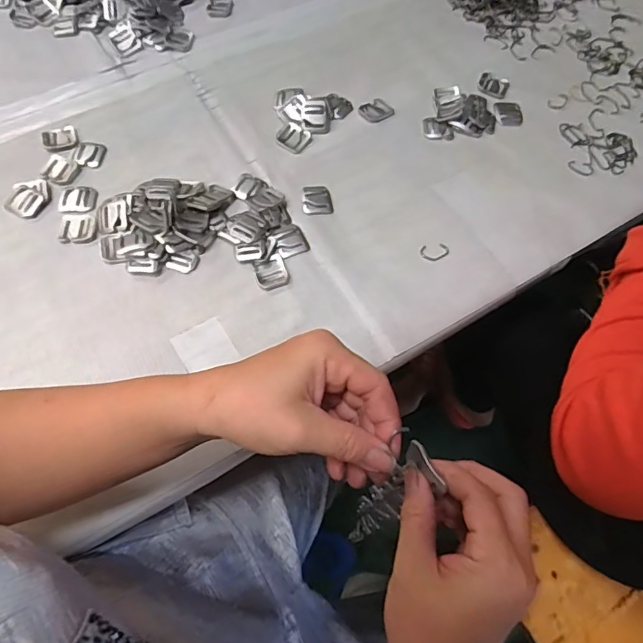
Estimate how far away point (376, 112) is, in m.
0.561
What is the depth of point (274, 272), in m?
0.468
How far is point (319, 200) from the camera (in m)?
0.505
